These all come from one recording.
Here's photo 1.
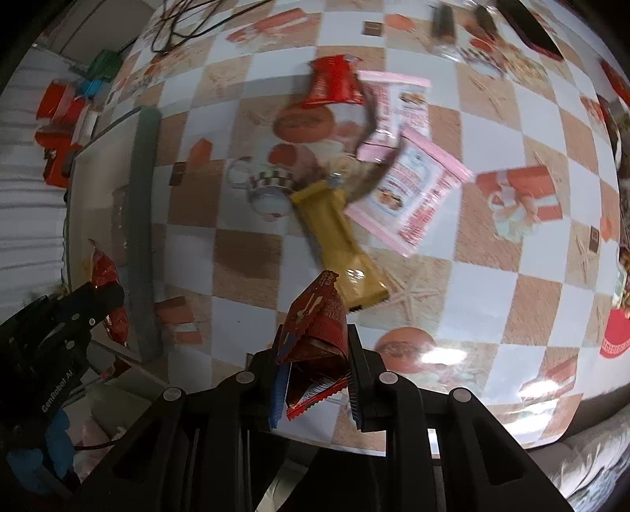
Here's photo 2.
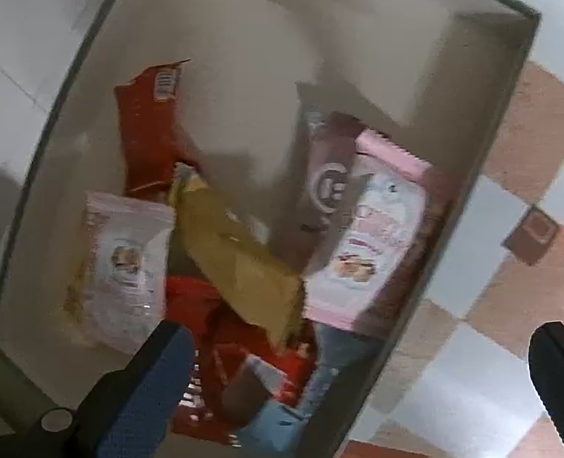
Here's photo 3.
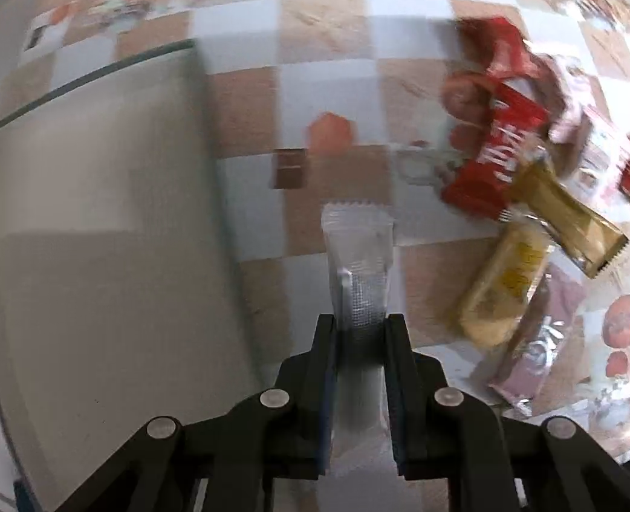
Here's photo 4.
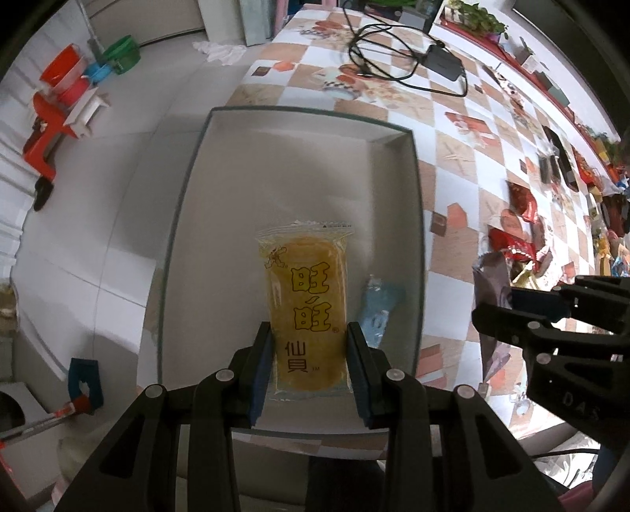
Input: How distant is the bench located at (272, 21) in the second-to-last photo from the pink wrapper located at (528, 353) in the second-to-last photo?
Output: about 28.6 cm
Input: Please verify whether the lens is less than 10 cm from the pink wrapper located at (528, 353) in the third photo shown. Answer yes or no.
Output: no
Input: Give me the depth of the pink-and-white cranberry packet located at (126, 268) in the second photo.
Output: about 19.8 cm
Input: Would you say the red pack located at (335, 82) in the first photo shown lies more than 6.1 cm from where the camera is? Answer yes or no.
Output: yes
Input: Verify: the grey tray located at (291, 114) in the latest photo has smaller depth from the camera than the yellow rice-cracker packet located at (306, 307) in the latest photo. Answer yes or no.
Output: no
